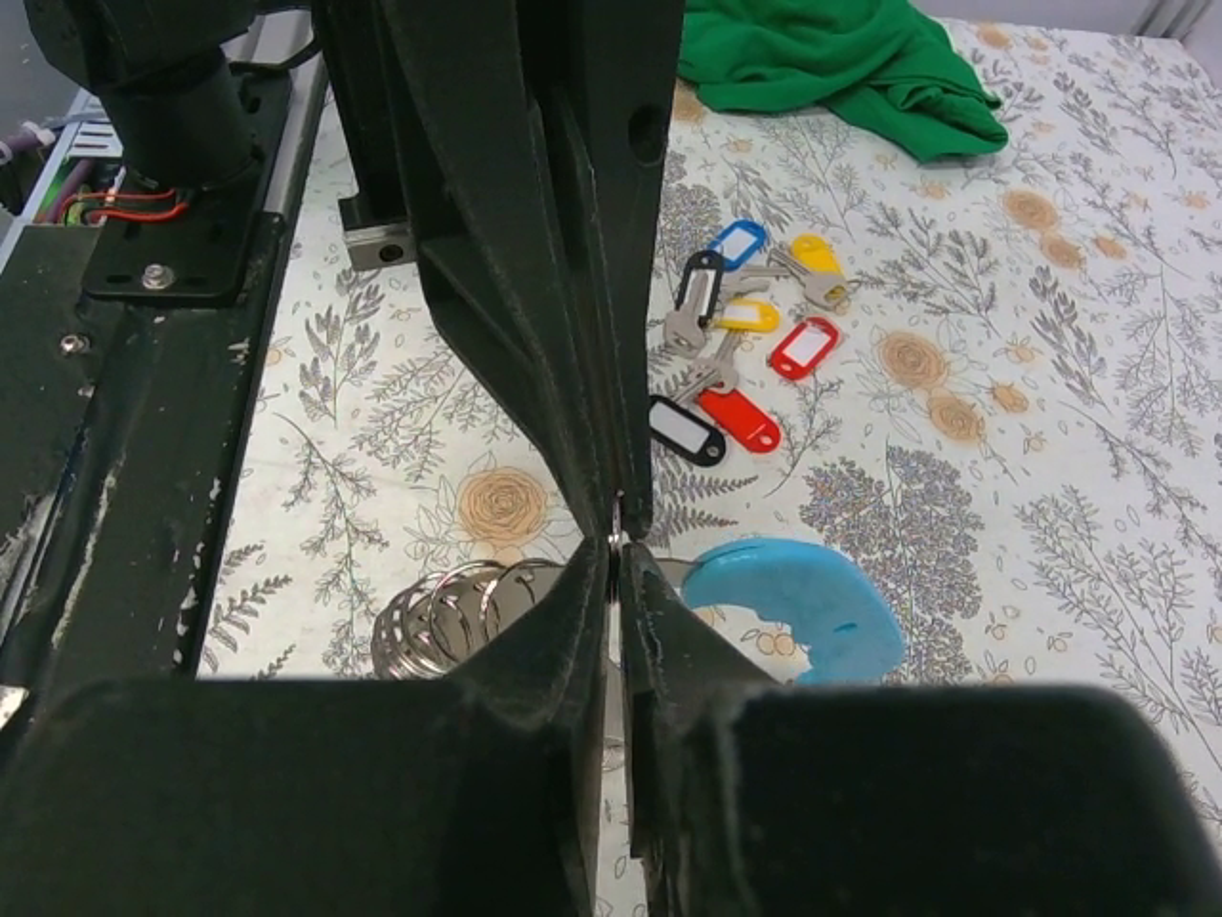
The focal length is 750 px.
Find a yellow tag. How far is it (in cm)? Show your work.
Location: (745, 314)
Opposite edges: (723, 313), (780, 318)
Apparent span = sqrt((780 - 723)^2 + (318 - 313)^2) = 57 px
Actual span: about 3.2 cm
Distance from the camera = focal length * actual span / apparent span = 750 * 3.2 / 57 = 42.1 cm
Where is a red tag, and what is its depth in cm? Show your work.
Location: (732, 409)
Opposite edges: (708, 389), (774, 448)
Apparent span = sqrt((774 - 708)^2 + (448 - 389)^2) = 89 px
Actual span: about 4.4 cm
Distance from the camera = focal length * actual span / apparent span = 750 * 4.4 / 89 = 37.1 cm
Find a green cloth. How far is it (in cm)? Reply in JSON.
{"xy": [875, 62], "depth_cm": 49.7}
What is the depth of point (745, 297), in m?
0.414
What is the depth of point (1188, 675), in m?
0.326
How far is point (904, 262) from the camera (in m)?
0.448
